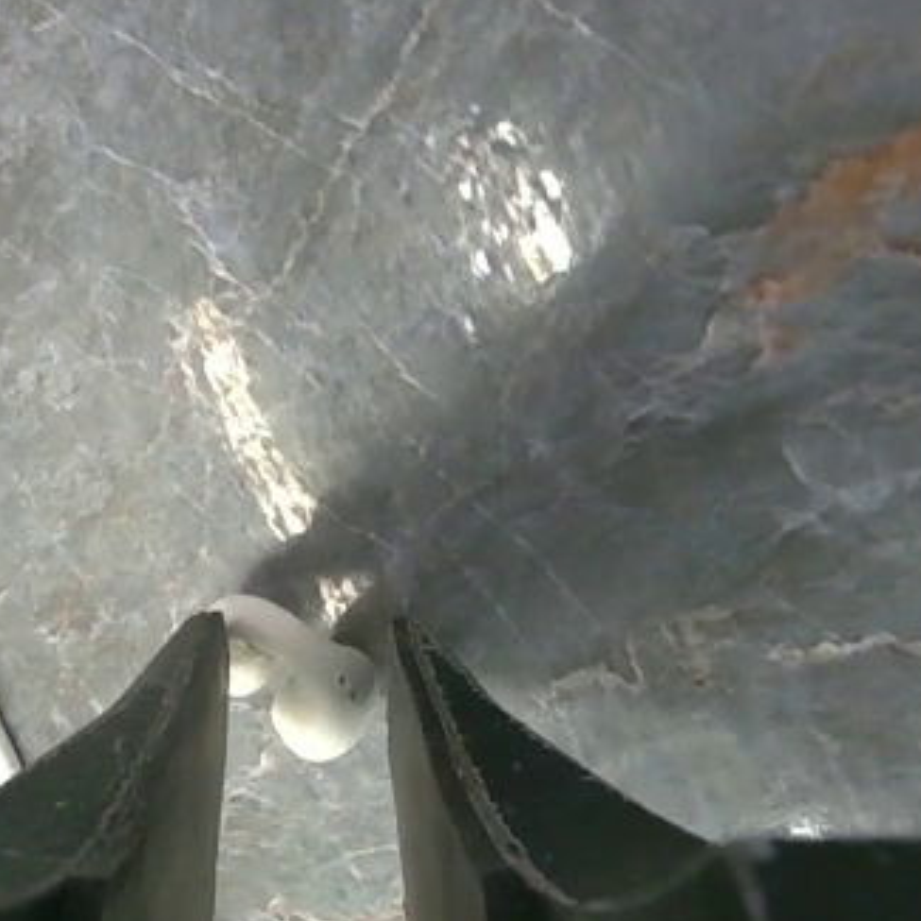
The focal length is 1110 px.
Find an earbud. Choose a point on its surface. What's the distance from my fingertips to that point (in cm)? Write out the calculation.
Where the fingertips would meet: pixel (309, 641), depth ≈ 14.9 cm
Earbud: pixel (324, 684), depth ≈ 15.5 cm
Forward = object depth − fingertip depth = 15.5 − 14.9 = 0.6 cm
Right of the fingertips ≈ 0.2 cm
Down from the fingertips ≈ 0.7 cm
Straight-line distance = √(forward² + right² + down²) = √(0.6² + 0.2² + 0.7²) = 0.9 cm
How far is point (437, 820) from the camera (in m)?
0.09
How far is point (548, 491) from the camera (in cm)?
13.1
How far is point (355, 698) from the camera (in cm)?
15.6
